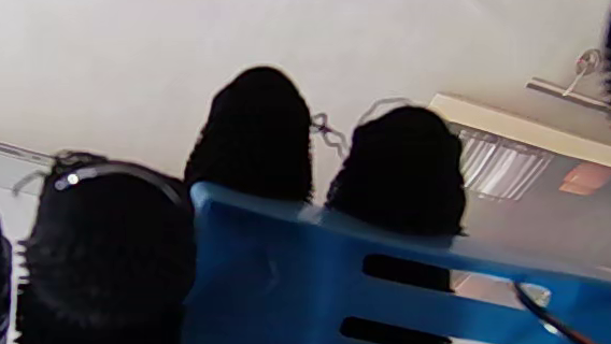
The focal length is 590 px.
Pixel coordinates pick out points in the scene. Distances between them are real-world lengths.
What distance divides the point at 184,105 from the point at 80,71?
12.0cm

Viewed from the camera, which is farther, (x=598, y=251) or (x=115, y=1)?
(x=598, y=251)

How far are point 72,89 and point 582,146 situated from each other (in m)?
0.639

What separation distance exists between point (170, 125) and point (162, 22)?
12.2 cm

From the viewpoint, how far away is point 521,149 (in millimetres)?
793

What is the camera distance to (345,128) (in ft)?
2.382

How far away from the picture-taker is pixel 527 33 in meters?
0.708

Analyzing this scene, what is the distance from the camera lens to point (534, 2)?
0.690 metres

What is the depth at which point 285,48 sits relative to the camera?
2.136ft

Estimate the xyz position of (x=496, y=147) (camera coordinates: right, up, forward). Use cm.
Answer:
(23.1, 2.8, 78.2)

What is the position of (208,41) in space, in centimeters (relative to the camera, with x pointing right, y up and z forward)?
(-10.6, 13.8, 62.7)

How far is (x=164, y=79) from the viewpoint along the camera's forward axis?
2.095ft

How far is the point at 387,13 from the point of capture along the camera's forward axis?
658mm

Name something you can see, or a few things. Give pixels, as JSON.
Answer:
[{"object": "clip", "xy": [359, 316]}]

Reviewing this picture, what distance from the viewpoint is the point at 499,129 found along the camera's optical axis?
76.8 cm

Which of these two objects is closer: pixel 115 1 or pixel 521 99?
pixel 115 1

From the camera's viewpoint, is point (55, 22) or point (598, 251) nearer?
point (55, 22)

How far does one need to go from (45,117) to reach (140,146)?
0.112 m
